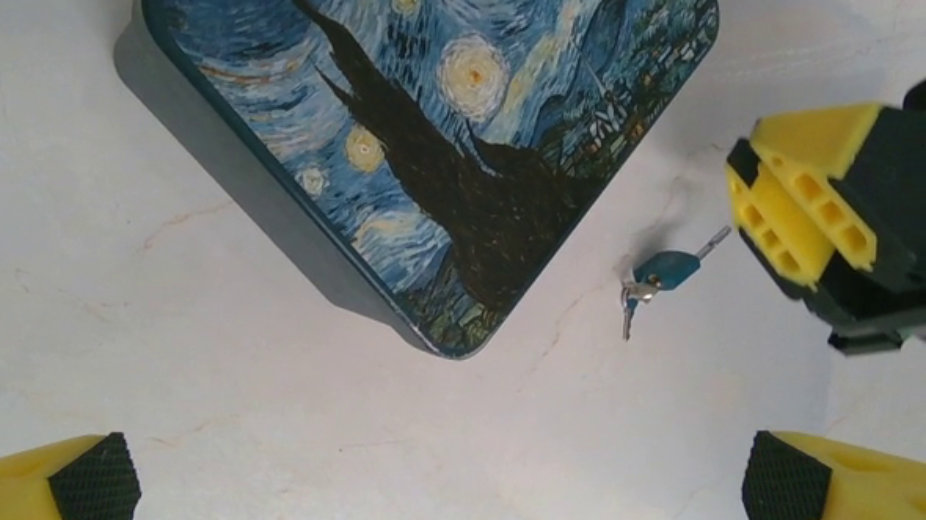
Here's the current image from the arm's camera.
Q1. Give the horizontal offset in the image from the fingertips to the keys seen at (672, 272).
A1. 12.8 centimeters to the right.

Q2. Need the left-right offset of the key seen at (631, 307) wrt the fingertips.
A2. 10.8 centimeters to the right.

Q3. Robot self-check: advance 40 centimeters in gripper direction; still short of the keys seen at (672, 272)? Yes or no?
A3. No.

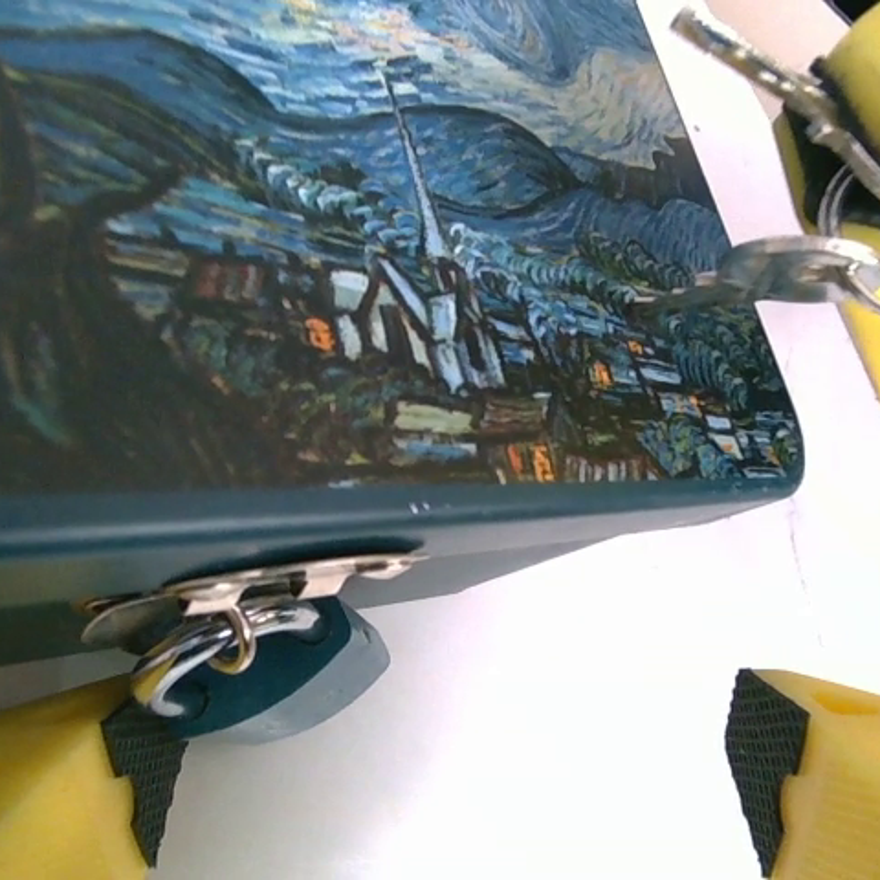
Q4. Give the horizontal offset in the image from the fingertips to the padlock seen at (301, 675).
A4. 1.7 centimeters to the left.

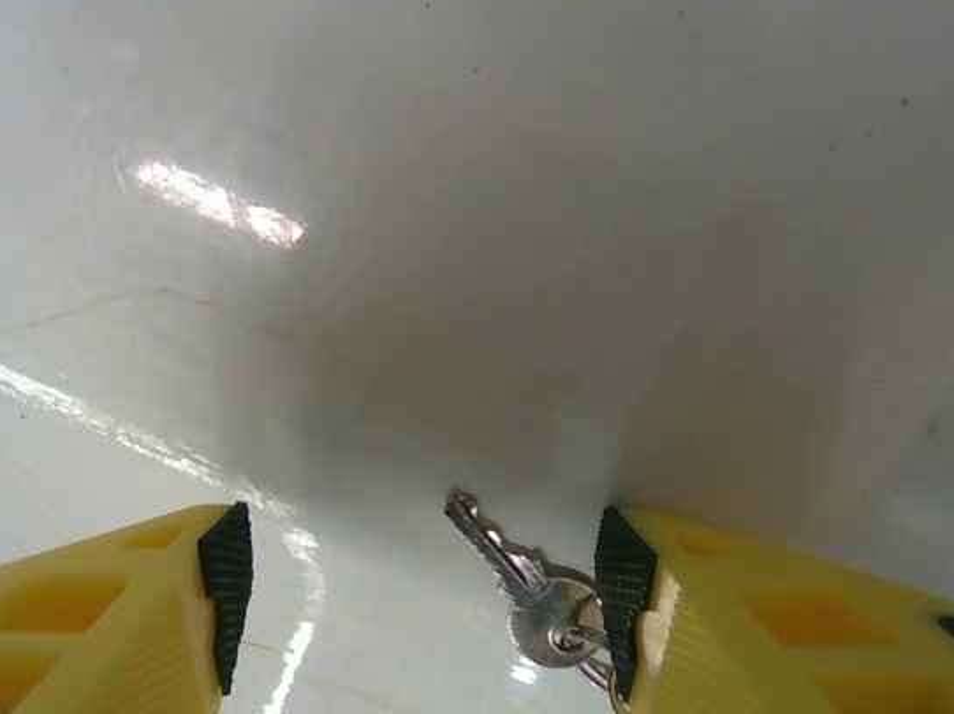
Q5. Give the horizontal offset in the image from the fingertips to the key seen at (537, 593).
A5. 1.6 centimeters to the right.

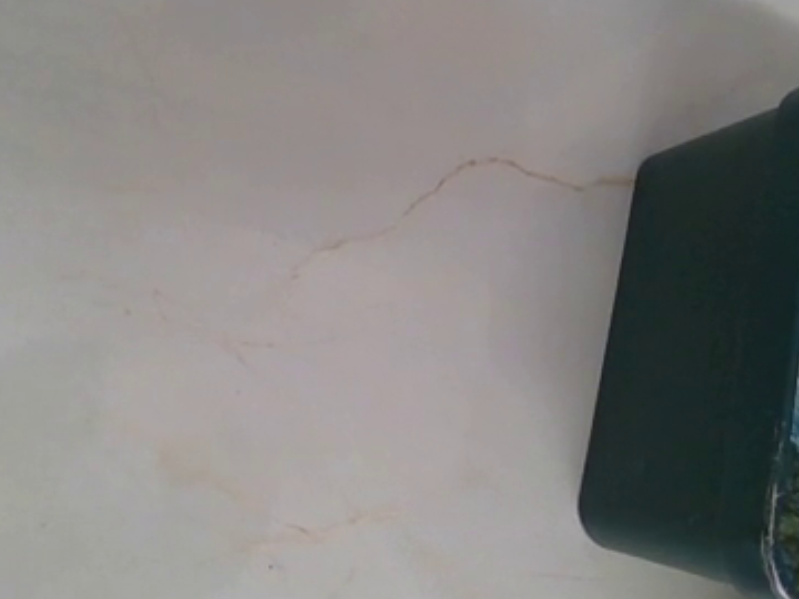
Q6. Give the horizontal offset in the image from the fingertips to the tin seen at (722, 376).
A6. 7.8 centimeters to the right.

